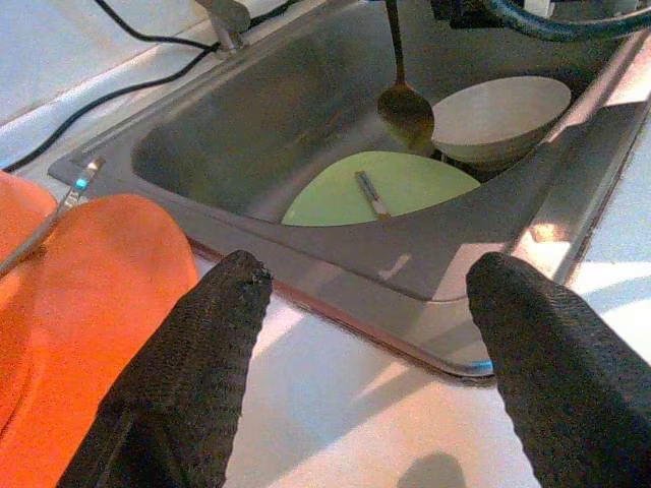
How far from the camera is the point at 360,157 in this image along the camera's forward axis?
0.558 m

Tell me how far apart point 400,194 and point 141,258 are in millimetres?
324

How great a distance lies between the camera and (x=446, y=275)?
0.526 ft

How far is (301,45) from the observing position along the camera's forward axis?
1.708ft

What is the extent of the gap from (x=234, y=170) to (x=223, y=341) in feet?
1.406

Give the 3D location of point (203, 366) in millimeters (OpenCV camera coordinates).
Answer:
(-20, 19, 66)

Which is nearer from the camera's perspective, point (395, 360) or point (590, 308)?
point (590, 308)

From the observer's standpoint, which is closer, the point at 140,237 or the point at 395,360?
the point at 395,360

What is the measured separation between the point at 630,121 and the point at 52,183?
423mm

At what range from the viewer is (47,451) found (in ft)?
0.476

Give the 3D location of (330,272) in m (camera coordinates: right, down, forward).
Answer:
(0.000, 0.011, 0.179)

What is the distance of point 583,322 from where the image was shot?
2.65 inches

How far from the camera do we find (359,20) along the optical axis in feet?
1.830

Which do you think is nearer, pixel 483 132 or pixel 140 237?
pixel 140 237

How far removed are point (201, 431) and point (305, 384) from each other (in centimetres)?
8.6

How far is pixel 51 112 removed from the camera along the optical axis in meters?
0.422

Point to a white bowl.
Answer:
(498, 116)

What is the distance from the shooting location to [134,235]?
0.226 meters
